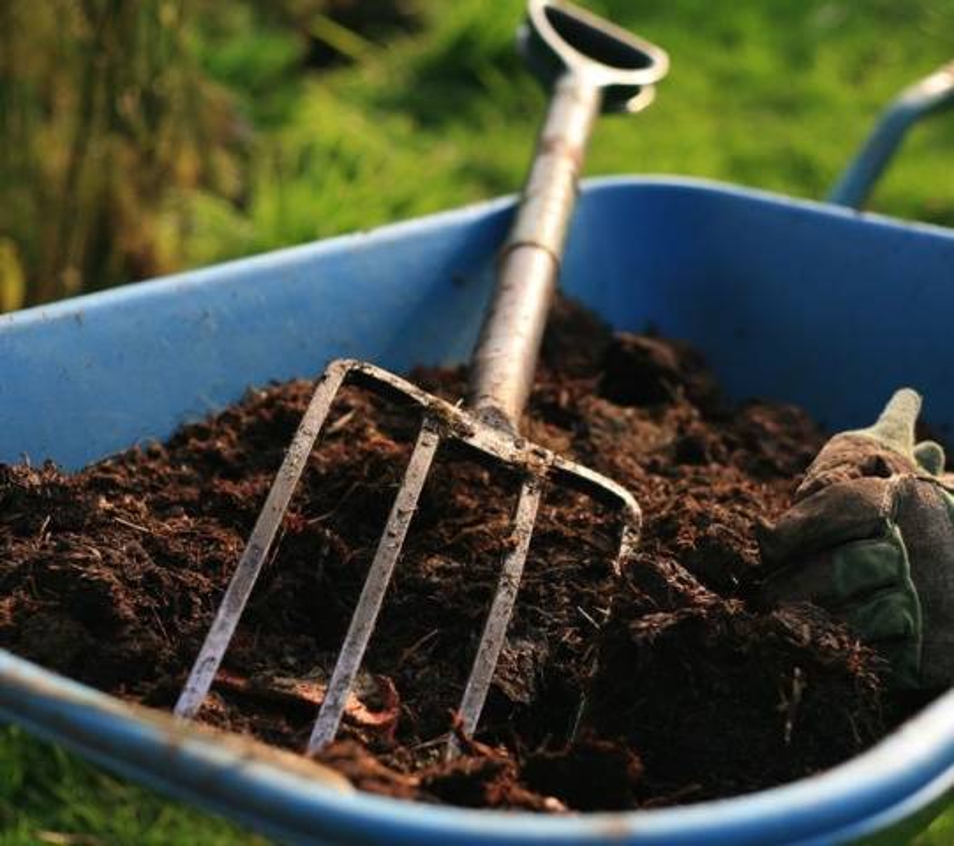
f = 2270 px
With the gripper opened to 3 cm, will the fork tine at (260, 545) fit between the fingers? Yes.
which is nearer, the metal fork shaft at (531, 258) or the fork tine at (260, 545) fork tine
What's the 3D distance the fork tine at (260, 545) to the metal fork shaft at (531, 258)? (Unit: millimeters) 557
